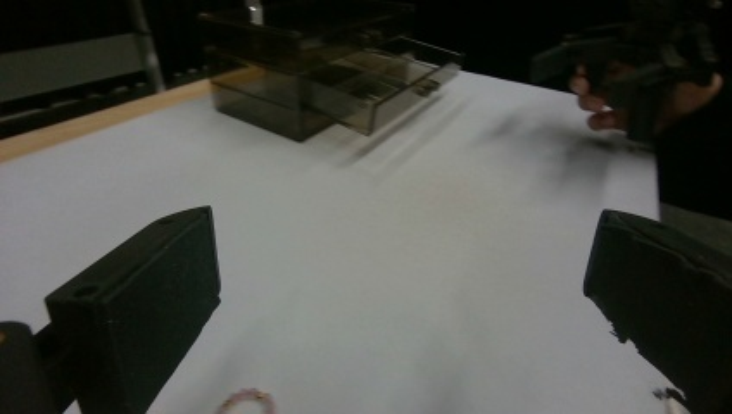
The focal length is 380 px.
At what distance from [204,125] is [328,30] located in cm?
16.7

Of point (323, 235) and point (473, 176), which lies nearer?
point (323, 235)

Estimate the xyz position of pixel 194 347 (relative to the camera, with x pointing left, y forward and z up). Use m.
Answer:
(0.089, 0.194, -0.074)

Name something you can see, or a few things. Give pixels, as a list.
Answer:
- ring (246, 402)

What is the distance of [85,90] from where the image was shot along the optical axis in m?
1.506

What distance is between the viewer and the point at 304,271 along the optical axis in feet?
0.794

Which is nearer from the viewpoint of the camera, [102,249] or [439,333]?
[439,333]

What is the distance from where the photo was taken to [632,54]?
34.1cm

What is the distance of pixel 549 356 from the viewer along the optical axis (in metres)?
0.204

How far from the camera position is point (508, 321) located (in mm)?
221

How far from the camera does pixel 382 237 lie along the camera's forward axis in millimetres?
274

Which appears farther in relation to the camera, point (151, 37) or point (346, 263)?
point (151, 37)

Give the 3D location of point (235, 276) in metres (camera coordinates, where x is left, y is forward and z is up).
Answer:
(0.081, 0.235, -0.044)

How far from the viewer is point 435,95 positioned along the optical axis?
0.518 m

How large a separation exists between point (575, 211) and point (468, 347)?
18.2 cm

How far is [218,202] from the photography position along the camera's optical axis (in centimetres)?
29.4

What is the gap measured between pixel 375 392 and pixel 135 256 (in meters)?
0.148

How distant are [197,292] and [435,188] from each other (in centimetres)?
27.0
